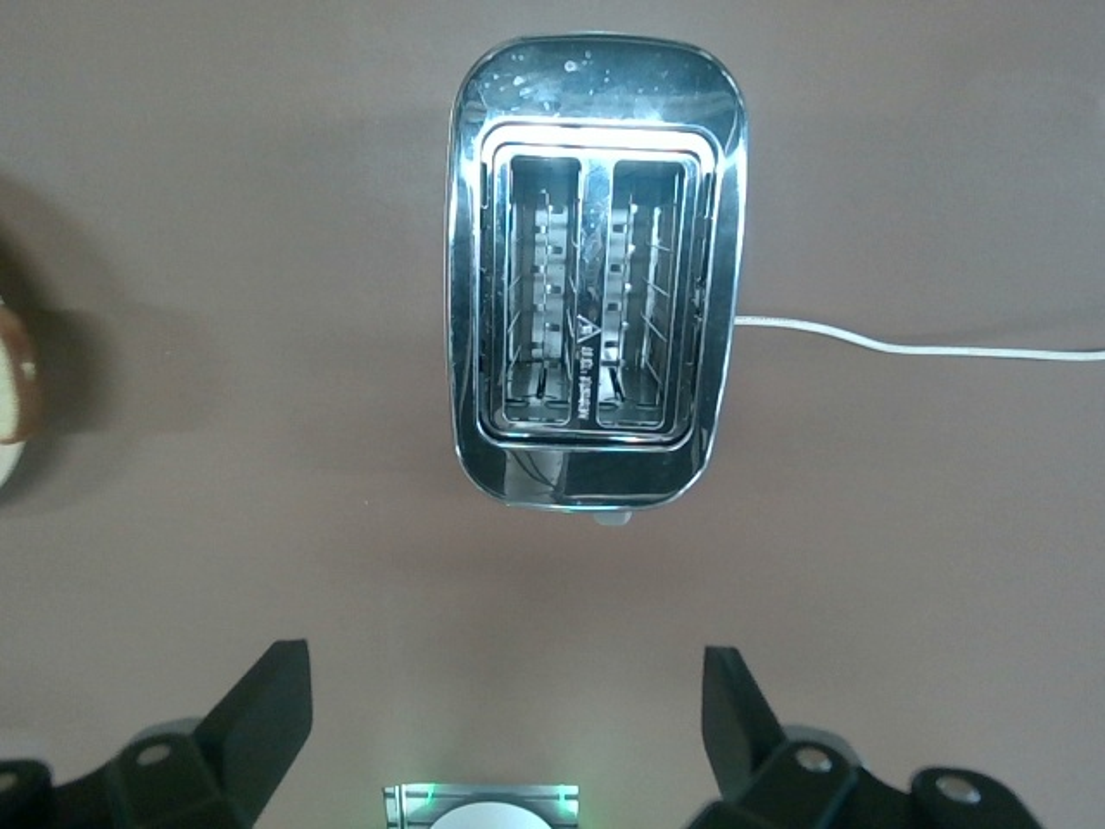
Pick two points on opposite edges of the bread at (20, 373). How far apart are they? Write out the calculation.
Physical size ≈ 9.3 cm
Endpoints: (20, 322), (20, 441)
Apparent size = 441 − 322 = 119 px
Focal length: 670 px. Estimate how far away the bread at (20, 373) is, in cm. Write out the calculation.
Depth = focal length × physical size / apparent size = 670 × 9.3 / 119 = 52.4 cm
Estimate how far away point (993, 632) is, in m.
0.614
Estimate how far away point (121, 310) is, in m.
0.534
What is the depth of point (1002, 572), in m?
0.597
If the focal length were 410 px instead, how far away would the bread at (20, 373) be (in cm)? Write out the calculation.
Depth = focal length × physical size / apparent size = 410 × 9.3 / 119 = 32.0 cm
